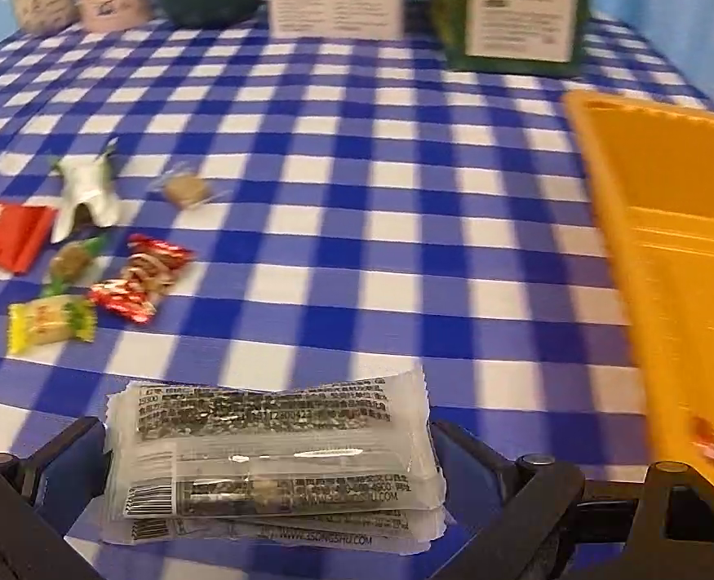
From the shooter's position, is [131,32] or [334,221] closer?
[334,221]

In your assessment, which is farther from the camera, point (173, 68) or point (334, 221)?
point (173, 68)

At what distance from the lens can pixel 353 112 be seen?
0.44 meters

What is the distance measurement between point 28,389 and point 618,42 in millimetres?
663

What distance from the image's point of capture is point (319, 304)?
0.30 meters

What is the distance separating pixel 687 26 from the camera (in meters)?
0.71

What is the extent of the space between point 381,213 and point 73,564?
1.008 ft

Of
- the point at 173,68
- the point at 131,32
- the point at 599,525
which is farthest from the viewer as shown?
the point at 131,32

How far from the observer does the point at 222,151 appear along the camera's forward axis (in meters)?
0.40

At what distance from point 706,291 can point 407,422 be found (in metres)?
0.26

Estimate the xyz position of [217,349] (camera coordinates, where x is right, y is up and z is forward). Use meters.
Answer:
(-0.063, -0.027, 0.273)

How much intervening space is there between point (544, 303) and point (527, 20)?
29.8 cm

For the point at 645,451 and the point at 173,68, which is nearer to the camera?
the point at 645,451

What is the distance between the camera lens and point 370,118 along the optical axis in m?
0.43

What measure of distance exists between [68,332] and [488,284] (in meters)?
0.21

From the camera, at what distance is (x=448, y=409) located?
0.829 ft

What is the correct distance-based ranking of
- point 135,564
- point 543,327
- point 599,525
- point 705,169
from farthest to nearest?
point 705,169
point 543,327
point 135,564
point 599,525

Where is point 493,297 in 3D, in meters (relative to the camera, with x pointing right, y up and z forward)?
(0.069, -0.004, 0.304)

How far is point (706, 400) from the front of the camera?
0.26m

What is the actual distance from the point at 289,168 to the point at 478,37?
22.9cm

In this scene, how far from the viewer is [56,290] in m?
0.29

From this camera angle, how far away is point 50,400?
0.24m

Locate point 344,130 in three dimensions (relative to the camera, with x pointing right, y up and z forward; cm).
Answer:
(-0.7, 11.1, 42.0)
